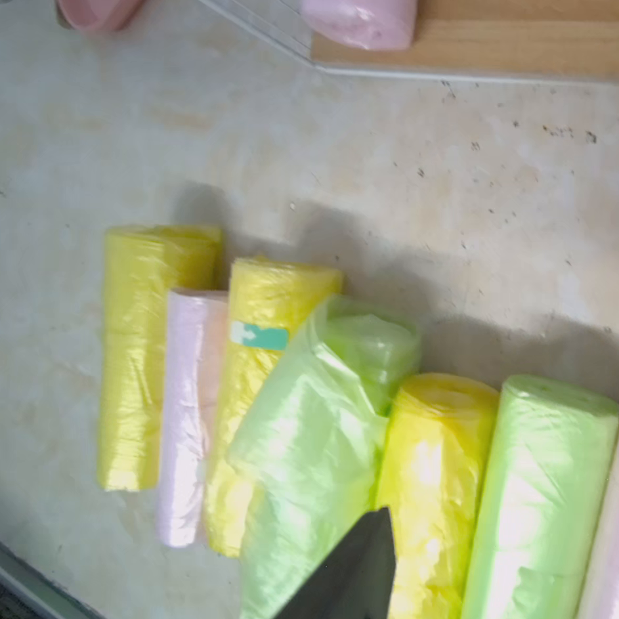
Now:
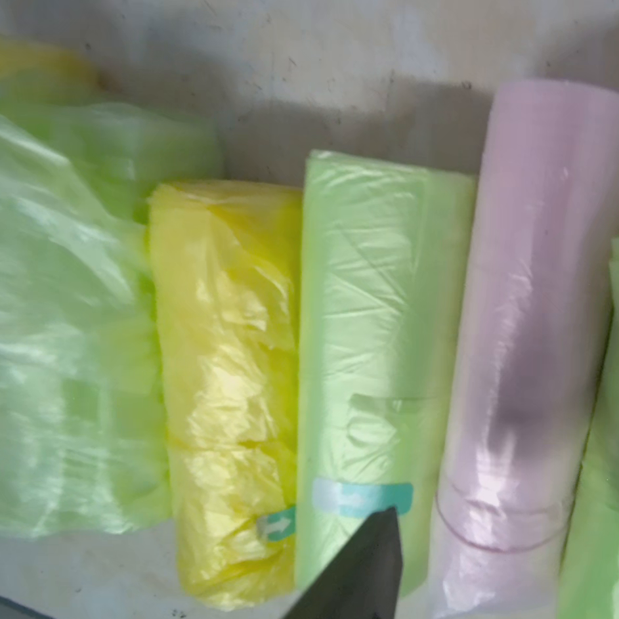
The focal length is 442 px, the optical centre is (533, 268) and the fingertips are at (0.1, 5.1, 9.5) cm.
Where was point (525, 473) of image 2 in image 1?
out of view
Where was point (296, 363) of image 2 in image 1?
[474, 529]
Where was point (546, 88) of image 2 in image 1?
out of view
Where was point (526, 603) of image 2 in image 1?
out of view
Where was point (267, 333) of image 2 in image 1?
[461, 507]
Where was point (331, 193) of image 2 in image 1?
[524, 422]
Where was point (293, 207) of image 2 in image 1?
[487, 418]
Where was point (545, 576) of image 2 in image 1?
out of view
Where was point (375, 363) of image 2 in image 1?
[538, 545]
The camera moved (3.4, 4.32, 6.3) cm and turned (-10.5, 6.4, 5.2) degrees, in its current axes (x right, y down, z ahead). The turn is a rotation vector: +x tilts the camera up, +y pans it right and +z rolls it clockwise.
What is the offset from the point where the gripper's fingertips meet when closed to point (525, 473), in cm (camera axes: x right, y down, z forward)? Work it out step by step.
Same point in image 1: out of view, so can't triangulate
Depth by eye ≈ 12.0 cm
Right of the camera ≈ -0.2 cm
Down from the camera ≈ 5.2 cm
From the fingertips = (right, down, depth) - fingertips = (-0.2, 5.2, 12.0) - (0.1, 5.1, 9.5) = (-0.3, 0.1, 2.5) cm
Would closing now pinch that exact spot? no
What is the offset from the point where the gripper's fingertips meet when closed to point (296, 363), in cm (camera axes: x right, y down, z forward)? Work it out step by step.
Same point in image 1: (474, 529)
Lens distortion: small
Without the rotation = (474, 529) rotated by (10.5, -6.4, -5.2) degrees = (449, 439)
Parallax in x = 449 - 296 = 153 px
Pixels from centre = 449 - 533 = -84 px
Depth = (focal length · move right - pixels from centre · move ahead) / parallax = (442 · 3.4 - (-84) · 6.3) / 153 = (1502.8 - (-529.2)) / 153 = 2032 / 153 = 13.3 cm
Right of the camera ≈ -7.1 cm
Down from the camera ≈ 2.7 cm
From the fingertips = (right, down, depth) - fingertips = (-7.1, 2.7, 13.3) - (0.1, 5.1, 9.5) = (-7.2, -2.4, 3.8) cm
Would closing now pinch that exact spot? no
